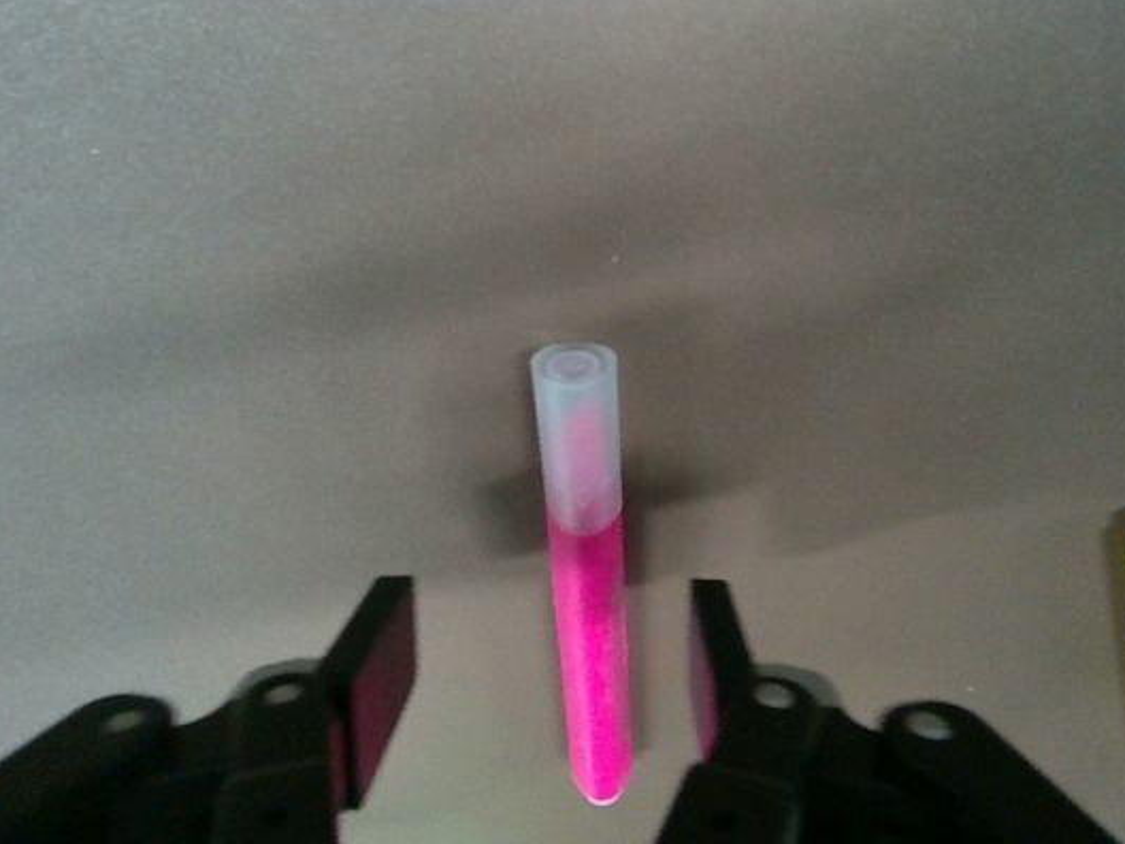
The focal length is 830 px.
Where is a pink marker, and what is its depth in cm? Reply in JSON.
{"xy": [591, 631], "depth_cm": 18.2}
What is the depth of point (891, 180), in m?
0.14
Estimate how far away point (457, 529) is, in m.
0.18
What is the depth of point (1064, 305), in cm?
15.0
